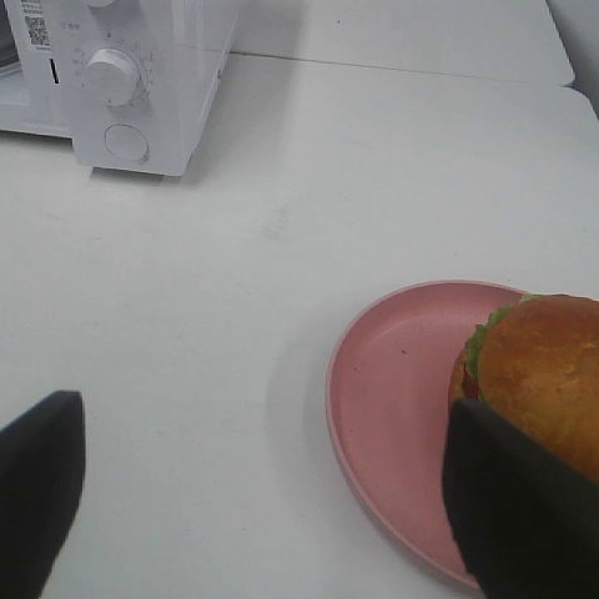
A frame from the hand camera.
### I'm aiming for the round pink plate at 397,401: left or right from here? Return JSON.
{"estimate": "right"}

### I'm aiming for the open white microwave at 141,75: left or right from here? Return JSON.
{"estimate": "left"}

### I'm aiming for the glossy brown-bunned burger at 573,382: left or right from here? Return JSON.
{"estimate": "right"}

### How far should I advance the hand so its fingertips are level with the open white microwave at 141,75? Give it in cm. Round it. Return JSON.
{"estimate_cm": 38}

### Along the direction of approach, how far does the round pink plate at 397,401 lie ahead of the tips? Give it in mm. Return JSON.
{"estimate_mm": 237}

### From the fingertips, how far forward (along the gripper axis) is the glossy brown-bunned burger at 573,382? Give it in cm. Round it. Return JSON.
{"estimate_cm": 16}

